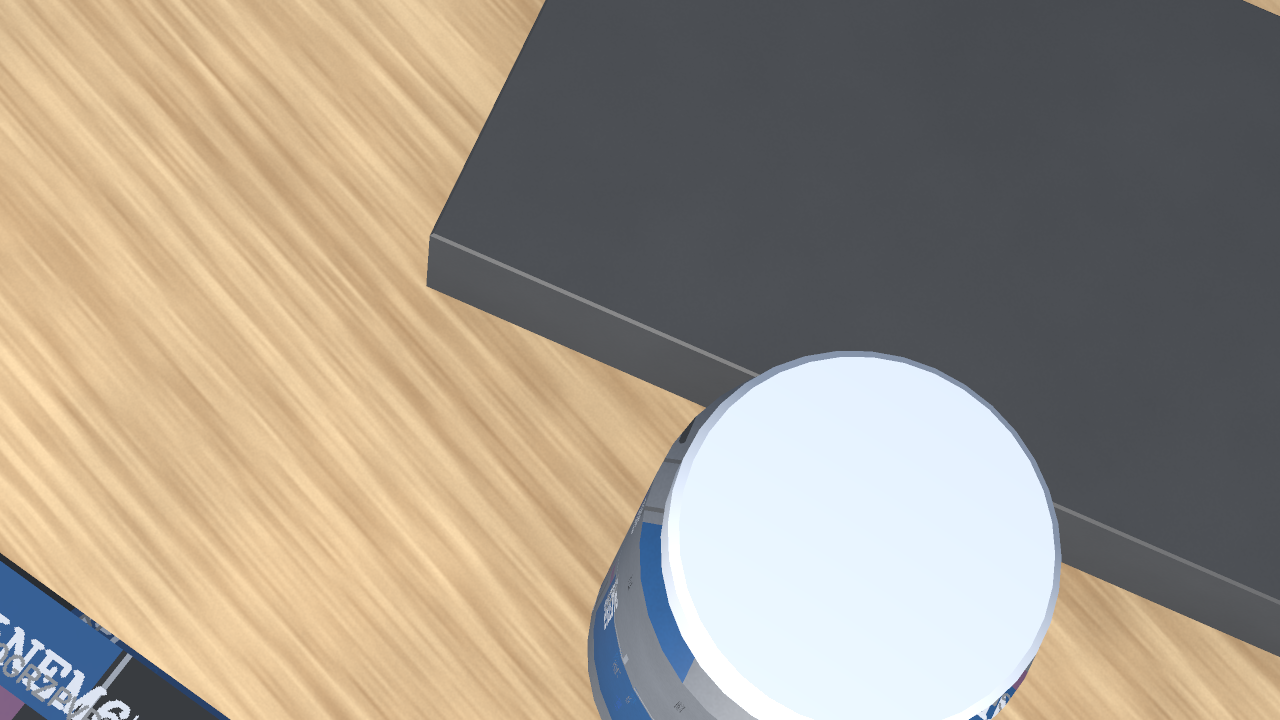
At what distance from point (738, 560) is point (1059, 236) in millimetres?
186

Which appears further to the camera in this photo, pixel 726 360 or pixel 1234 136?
pixel 1234 136

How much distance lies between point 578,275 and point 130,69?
0.149 meters

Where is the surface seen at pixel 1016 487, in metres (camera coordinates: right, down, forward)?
(0.078, 0.026, 0.426)

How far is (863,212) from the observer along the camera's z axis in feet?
1.810

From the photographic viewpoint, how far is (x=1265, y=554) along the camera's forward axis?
0.535 meters

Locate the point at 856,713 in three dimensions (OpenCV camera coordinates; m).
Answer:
(0.043, 0.070, 0.407)

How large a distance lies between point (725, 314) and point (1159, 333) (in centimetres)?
11.8

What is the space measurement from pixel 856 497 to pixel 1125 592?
17.6cm

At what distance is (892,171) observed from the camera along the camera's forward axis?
1.826 feet

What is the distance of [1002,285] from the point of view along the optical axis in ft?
1.804

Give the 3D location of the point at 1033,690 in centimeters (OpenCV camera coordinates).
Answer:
(10.7, 9.0, 55.7)

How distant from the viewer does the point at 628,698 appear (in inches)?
19.10

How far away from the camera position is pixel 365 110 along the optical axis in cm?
58.6

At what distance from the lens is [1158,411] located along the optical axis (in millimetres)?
544

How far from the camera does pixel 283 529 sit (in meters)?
0.546

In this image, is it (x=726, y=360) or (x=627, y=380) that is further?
(x=627, y=380)

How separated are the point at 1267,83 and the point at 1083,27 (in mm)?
55

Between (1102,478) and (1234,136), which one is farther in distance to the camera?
(1234,136)

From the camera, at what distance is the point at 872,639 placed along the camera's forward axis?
0.412 meters

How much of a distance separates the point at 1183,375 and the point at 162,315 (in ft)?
0.906
